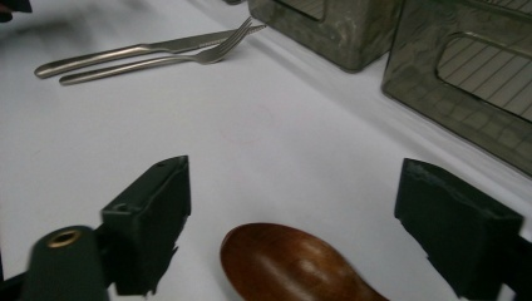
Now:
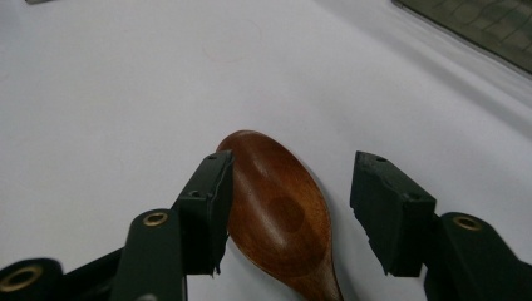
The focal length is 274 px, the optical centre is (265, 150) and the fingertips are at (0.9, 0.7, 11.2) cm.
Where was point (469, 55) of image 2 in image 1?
[453, 142]
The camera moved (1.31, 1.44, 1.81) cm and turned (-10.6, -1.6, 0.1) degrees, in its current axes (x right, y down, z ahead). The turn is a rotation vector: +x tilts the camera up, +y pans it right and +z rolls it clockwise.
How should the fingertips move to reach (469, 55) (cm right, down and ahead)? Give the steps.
In image 1: (453, 142)
Lens distortion: small
Corrected for the turn = (453, 142) rotated by (10.6, 1.6, -0.1) degrees = (469, 89)
Disparity in y = 89 - 55 = 34 px
Pixels from centre = 89 - 150 = -61 px
Depth = (focal length * move down - pixels from centre * move ahead) / disparity = (274 * 1.44 - (-61) * 1.81) / 34 = (394.56 - (-110.41)) / 34 = 504.97 / 34 = 14.9 cm
Right of the camera = (x - centre x) * depth / focal length = (469 - 265) * 14.9 / 274 = 11.1 cm
Down from the camera = (y - centre y) * depth / focal length = (55 - 150) * 14.9 / 274 = -5.2 cm
From the fingertips = (right, down, depth) - fingertips = (11.1, -5.2, 14.9) - (0.9, 0.7, 11.2) = (10.2, -5.9, 3.7) cm
If I closed now, would that point be between the fingertips? no
